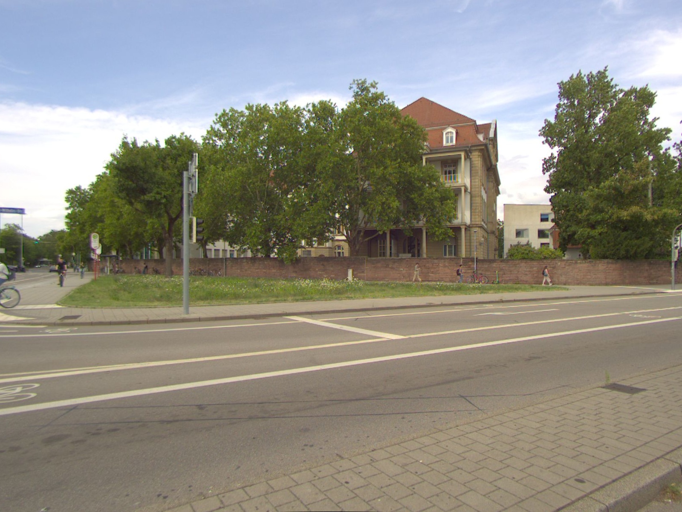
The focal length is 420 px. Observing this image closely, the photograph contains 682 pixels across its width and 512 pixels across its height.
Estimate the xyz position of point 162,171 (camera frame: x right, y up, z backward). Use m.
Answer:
(-12.16, 5.55, -28.44)

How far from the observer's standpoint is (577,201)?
46.3 m

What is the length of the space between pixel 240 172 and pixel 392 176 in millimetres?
16189

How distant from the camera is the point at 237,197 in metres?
49.3

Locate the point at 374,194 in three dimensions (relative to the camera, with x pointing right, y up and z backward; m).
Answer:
(2.91, 5.20, -37.25)

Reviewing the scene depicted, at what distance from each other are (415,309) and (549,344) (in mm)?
7331

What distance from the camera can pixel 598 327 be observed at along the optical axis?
10.6 meters

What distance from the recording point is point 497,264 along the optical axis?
38327 millimetres

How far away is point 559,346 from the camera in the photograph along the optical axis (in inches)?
316

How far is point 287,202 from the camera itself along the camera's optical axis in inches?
1577

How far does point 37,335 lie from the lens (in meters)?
9.65

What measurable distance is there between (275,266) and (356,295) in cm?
2820

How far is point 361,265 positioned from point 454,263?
29.9 ft

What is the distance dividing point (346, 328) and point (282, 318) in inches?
117

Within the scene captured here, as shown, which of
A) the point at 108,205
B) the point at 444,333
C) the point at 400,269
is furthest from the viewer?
the point at 108,205

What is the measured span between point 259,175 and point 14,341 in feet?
139

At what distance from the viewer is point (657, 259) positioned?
41974 mm

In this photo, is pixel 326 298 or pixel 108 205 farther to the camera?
pixel 108 205

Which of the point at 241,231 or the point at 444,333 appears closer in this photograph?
the point at 444,333

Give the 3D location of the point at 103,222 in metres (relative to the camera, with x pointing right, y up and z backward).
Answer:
(-30.44, 4.19, -53.42)

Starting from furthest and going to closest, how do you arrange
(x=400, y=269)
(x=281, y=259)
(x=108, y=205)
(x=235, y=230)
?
(x=108, y=205) → (x=235, y=230) → (x=281, y=259) → (x=400, y=269)

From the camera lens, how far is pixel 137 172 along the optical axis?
27.7 metres

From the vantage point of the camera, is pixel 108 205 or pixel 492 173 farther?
pixel 492 173
